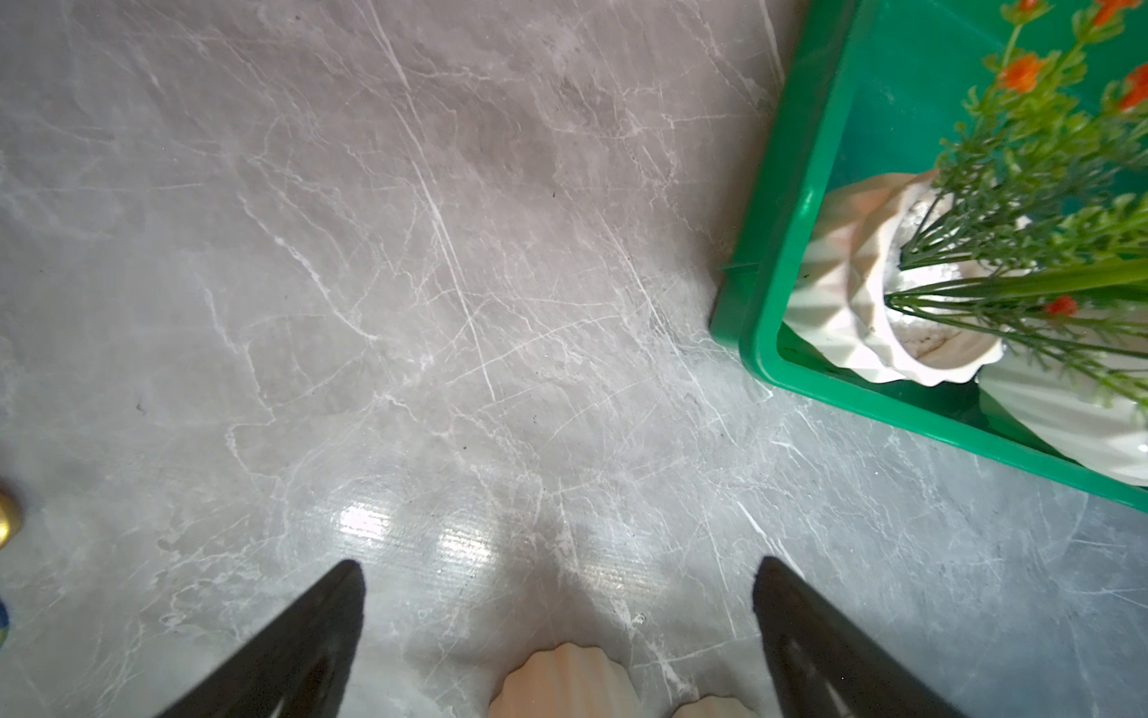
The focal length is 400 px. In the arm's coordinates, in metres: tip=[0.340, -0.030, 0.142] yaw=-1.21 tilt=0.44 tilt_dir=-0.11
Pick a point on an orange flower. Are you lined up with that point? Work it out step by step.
Orange flower: at (1018, 78)
Spot straight below the gripper: (514, 432)
Offset right in the picture ≈ 0.114 m
Offset up in the picture ≈ 0.111 m
Picture right, in the arm's axes = (cos(yaw), sin(yaw)) = (cos(-1.21), sin(-1.21)) = (0.353, -0.936)
Picture up, in the arm's axes = (-sin(yaw), cos(yaw)) = (0.936, 0.353)
Move = offset right × picture right + offset up × picture up = 0.114 × (0.353, -0.936) + 0.111 × (0.936, 0.353) = (0.144, -0.068) m
Target = tip + move = (0.340, -0.030) + (0.144, -0.068) = (0.484, -0.098) m
Distance to move = √(0.144² + (-0.068)²) = 0.159 m
Lined up (within 0.02 m)? 0.159 ≥ 0.02, so no
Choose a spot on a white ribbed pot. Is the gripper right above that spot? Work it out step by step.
White ribbed pot: at (834, 315)
Spot straight below the gripper: (514, 432)
Offset right in the picture ≈ 0.135 m
Offset up in the picture ≈ 0.058 m
Picture right, in the arm's axes = (cos(yaw), sin(yaw)) = (cos(-1.21), sin(-1.21)) = (0.353, -0.936)
Picture up, in the arm's axes = (-sin(yaw), cos(yaw)) = (0.936, 0.353)
Move = offset right × picture right + offset up × picture up = 0.135 × (0.353, -0.936) + 0.058 × (0.936, 0.353) = (0.102, -0.106) m
Target = tip + move = (0.340, -0.030) + (0.102, -0.106) = (0.442, -0.136) m
Distance to move = √(0.102² + (-0.106)²) = 0.147 m
Lined up (within 0.02 m)? 0.147 ≥ 0.02, so no
